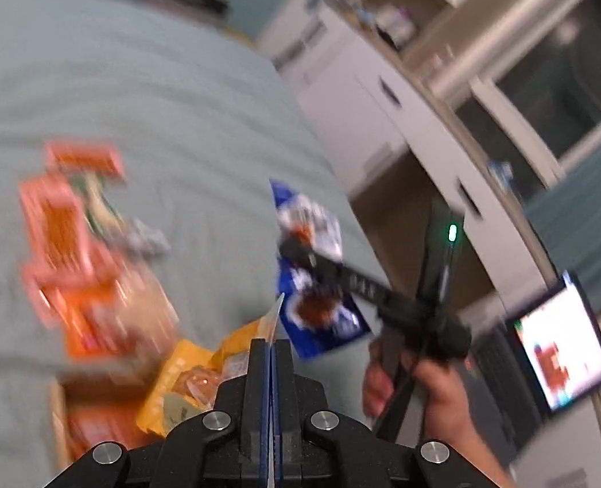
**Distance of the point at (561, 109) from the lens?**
It's about 1.35 m away.

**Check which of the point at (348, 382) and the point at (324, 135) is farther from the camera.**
The point at (324, 135), it's more distant.

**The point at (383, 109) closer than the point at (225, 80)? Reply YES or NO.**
NO

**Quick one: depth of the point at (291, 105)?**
The point at (291, 105) sits about 0.91 m away.

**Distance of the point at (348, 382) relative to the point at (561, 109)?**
Best guess: 1.77 m.

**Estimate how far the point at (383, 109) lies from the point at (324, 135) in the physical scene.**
0.29 m

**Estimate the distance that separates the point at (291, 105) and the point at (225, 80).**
About 0.21 m apart.

